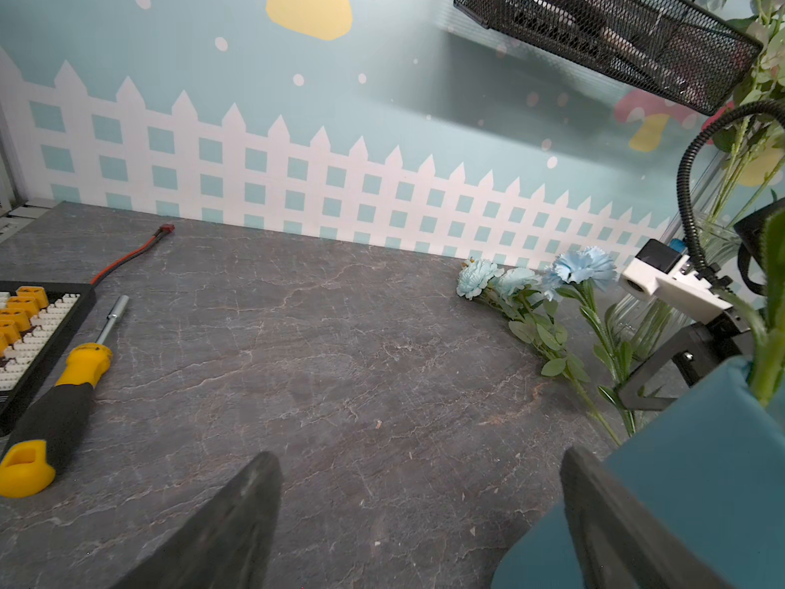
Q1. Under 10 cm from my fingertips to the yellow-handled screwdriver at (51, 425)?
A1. No.

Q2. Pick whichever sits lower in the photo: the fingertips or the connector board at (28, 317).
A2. The fingertips.

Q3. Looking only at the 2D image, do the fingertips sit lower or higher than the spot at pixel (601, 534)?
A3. Higher.

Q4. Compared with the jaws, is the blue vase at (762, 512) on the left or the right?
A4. Right.

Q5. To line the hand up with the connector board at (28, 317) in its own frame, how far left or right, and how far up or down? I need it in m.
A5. Left by 0.333 m; down by 0.066 m.

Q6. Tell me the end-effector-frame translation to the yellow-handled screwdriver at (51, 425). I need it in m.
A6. Left by 0.237 m; down by 0.087 m; forward by 0.090 m.

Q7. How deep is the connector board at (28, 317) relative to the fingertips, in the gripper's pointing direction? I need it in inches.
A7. About 7.0 in.

